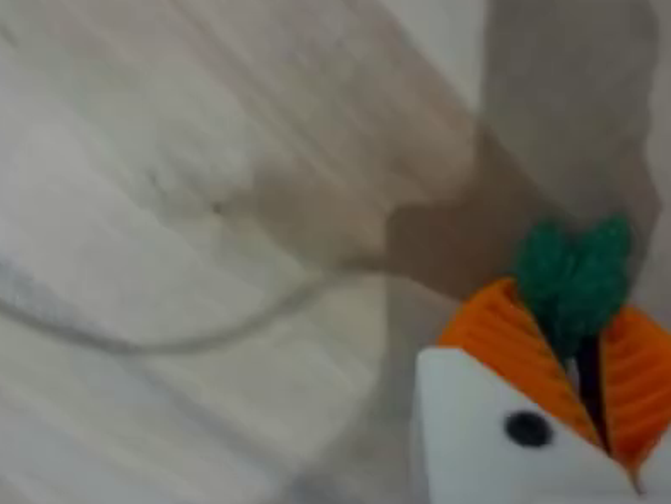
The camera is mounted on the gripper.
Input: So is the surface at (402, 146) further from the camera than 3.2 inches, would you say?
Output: yep
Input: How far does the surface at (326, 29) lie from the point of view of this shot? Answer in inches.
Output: around 6.3 inches
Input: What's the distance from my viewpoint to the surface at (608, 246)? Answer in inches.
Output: around 7.3 inches
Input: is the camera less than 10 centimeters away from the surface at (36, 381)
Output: nope
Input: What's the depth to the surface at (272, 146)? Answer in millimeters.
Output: around 179 millimeters
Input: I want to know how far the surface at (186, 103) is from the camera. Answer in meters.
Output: around 0.175 meters
